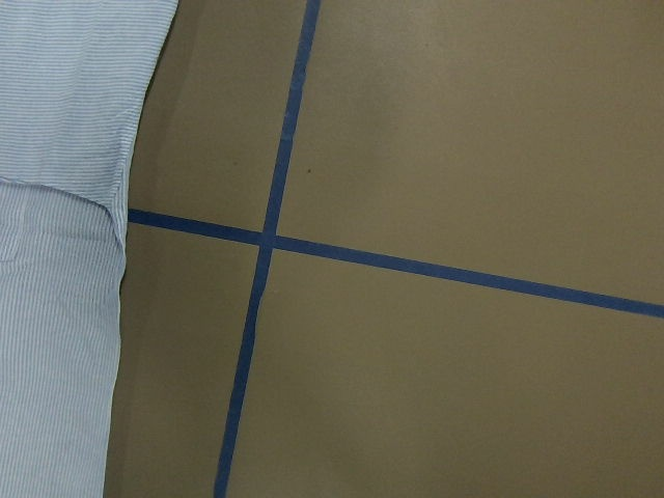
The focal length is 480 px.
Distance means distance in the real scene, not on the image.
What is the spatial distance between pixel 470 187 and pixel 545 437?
20.6 centimetres

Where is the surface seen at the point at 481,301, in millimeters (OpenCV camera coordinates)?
(115, 42, 371)

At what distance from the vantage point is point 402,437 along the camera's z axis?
36.9 centimetres

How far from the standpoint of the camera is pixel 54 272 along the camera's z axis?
1.132 ft

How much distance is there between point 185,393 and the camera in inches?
14.01

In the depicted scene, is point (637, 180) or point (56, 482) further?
point (637, 180)

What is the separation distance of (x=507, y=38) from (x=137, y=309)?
34.6 cm

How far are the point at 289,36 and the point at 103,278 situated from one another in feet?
0.73

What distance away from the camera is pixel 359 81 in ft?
1.18

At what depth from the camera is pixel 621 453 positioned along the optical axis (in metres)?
0.38

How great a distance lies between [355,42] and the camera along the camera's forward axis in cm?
35.9

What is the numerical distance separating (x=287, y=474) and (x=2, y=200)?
287mm

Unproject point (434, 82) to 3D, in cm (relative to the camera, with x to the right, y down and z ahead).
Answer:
(7.7, -12.5, 36.4)

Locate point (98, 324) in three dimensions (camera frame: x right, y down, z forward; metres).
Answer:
(-0.171, 0.056, 0.348)

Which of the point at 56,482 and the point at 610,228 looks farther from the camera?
the point at 610,228

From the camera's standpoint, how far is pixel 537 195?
37.3 centimetres

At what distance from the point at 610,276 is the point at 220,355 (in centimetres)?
30.9

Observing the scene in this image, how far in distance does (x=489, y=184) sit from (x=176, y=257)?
242 millimetres

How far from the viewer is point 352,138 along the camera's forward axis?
1.185 feet

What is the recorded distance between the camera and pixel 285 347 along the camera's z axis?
14.22 inches
